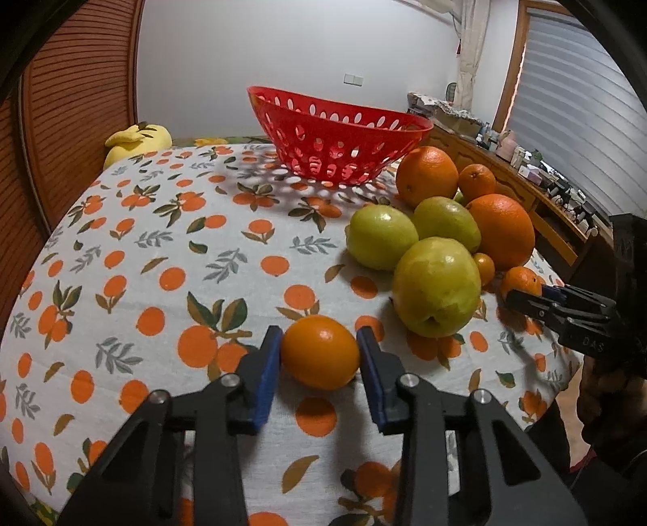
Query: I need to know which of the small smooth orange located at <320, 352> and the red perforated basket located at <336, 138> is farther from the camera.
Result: red perforated basket
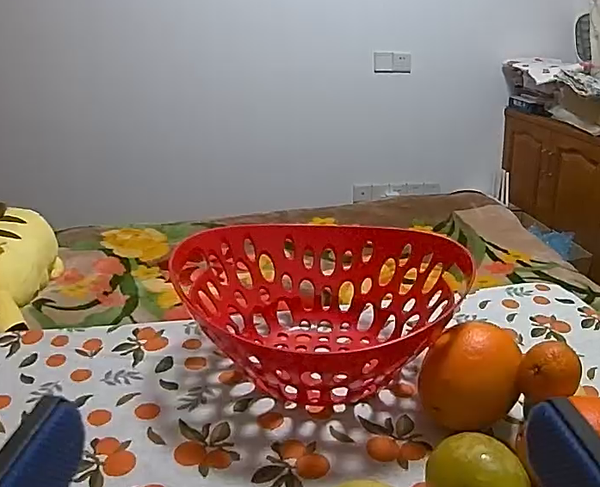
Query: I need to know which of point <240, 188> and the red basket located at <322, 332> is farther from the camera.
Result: point <240, 188>
